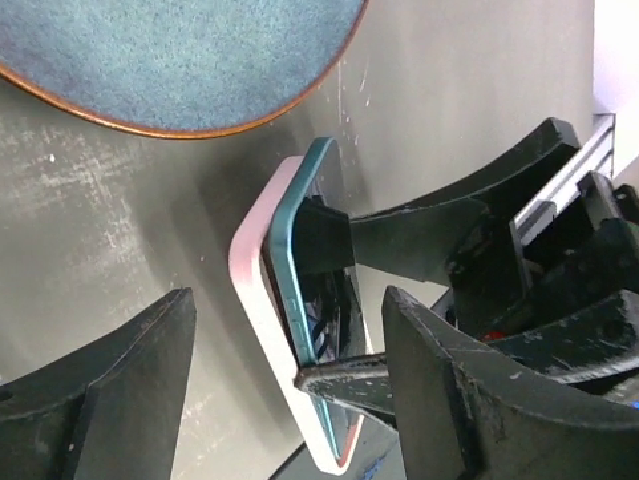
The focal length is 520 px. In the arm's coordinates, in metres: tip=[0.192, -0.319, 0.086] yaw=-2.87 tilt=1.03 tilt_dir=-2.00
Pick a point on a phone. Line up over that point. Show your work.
Phone: pixel (310, 241)
Spot straight below the gripper: (152, 266)
Offset right in the picture ≈ 0.037 m
Offset up in the picture ≈ 0.010 m
Picture right, in the arm's axes = (cos(yaw), sin(yaw)) = (cos(-2.87), sin(-2.87)) = (-0.963, -0.268)
Picture up, in the arm's axes = (-sin(yaw), cos(yaw)) = (0.268, -0.963)
Move = offset right * picture right + offset up * picture up = 0.037 * (-0.963, -0.268) + 0.010 * (0.268, -0.963) = (-0.033, -0.020) m
Target = tip + move = (0.192, -0.319) + (-0.033, -0.020) = (0.159, -0.339) m
Length of the move = sqrt((-0.033)^2 + (-0.020)^2) = 0.039 m
Lined up before moving (within 0.02 m)? 0.039 >= 0.02, so no
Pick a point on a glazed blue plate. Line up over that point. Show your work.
Glazed blue plate: pixel (177, 27)
Spot straight below the gripper: (152, 266)
Offset right in the picture ≈ 0.003 m
Offset up in the picture ≈ 0.085 m
Picture right, in the arm's axes = (cos(yaw), sin(yaw)) = (cos(-2.87), sin(-2.87)) = (-0.963, -0.268)
Picture up, in the arm's axes = (-sin(yaw), cos(yaw)) = (0.268, -0.963)
Move = offset right * picture right + offset up * picture up = 0.003 * (-0.963, -0.268) + 0.085 * (0.268, -0.963) = (0.020, -0.083) m
Target = tip + move = (0.192, -0.319) + (0.020, -0.083) = (0.212, -0.402) m
Length of the move = sqrt(0.020^2 + (-0.083)^2) = 0.085 m
Lined up before moving (within 0.02 m)? 0.085 >= 0.02, so no
